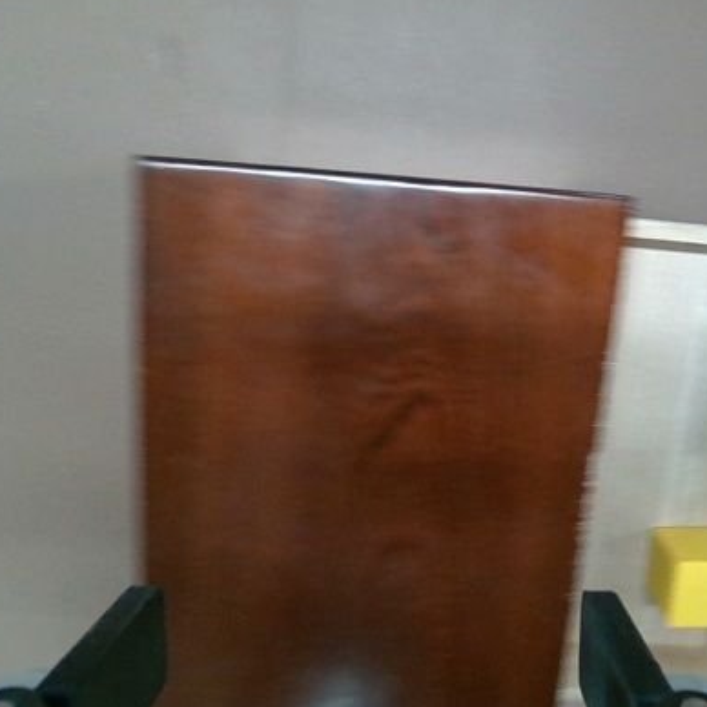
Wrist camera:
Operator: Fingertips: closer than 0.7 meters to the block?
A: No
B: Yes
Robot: B
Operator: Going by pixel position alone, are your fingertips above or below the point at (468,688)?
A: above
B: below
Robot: A
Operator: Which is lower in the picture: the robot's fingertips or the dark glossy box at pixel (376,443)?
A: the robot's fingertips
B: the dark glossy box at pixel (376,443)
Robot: A
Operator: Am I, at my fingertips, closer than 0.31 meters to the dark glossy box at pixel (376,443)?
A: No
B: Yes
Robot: B
